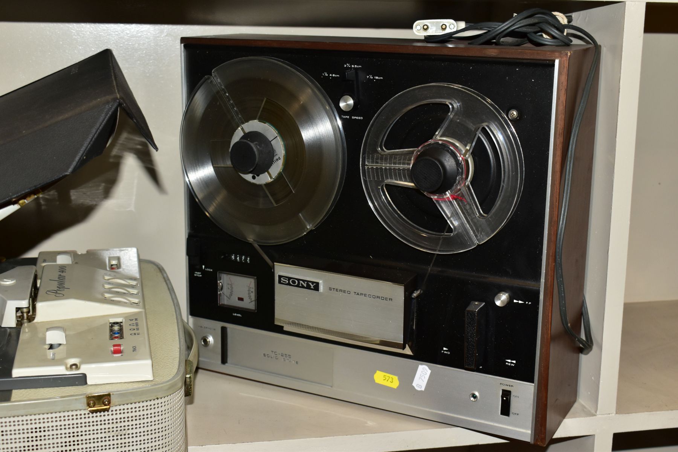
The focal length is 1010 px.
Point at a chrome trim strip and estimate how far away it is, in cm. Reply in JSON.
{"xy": [543, 246], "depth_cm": 87.9}
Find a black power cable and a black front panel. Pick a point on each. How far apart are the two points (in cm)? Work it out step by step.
Black power cable: at (544, 35), depth ≈ 95.9 cm
Black front panel: at (368, 232), depth ≈ 95.7 cm
Offset in the image plane ≈ 24.9 cm
Depth offset = 95.9 − 95.7 = 0.2 cm
Total distance = √(offset in the image plane² + depth offset²) = √(24.9² + 0.2²) = 24.9 cm
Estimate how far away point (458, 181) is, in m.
0.878
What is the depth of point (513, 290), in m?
0.899
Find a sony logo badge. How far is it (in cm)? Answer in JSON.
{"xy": [299, 283], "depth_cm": 97.6}
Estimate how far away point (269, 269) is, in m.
1.004
